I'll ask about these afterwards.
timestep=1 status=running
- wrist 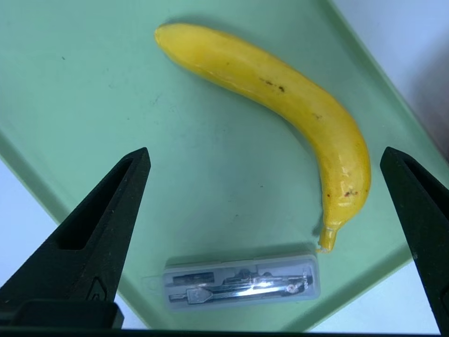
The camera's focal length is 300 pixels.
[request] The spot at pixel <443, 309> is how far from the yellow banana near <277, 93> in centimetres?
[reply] 14.8
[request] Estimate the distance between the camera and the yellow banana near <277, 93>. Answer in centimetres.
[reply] 19.5
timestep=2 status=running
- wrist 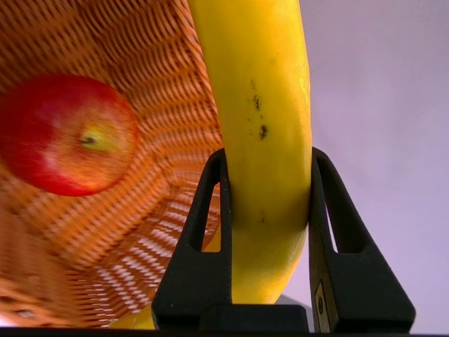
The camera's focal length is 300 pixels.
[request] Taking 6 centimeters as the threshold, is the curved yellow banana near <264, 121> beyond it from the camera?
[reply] yes
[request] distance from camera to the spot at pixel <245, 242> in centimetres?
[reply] 11.0
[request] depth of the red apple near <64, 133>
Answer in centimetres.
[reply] 16.8
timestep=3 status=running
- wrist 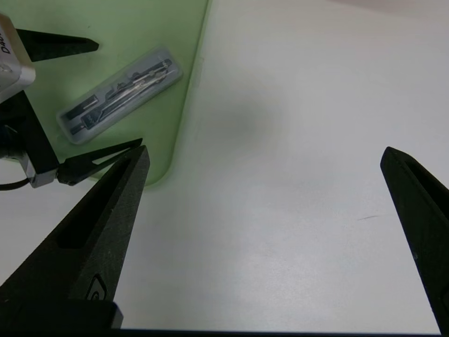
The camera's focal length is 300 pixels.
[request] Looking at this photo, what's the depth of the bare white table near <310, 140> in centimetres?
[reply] 30.0
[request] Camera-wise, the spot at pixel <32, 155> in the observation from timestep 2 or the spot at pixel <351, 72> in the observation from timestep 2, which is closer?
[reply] spot at pixel <32, 155> in the observation from timestep 2
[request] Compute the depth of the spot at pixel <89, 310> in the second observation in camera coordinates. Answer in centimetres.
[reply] 21.6
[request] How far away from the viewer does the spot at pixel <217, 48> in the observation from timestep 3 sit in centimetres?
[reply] 30.7
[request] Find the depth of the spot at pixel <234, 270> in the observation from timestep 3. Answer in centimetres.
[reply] 29.7
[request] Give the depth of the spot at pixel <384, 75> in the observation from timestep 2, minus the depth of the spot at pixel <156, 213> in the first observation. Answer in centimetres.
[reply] 5.8
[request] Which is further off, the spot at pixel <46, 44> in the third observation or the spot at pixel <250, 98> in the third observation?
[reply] spot at pixel <250, 98> in the third observation
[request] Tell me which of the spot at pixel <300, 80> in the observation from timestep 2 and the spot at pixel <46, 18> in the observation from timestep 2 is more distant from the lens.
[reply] spot at pixel <46, 18> in the observation from timestep 2
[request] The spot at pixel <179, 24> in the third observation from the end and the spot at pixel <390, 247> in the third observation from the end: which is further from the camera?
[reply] spot at pixel <390, 247> in the third observation from the end
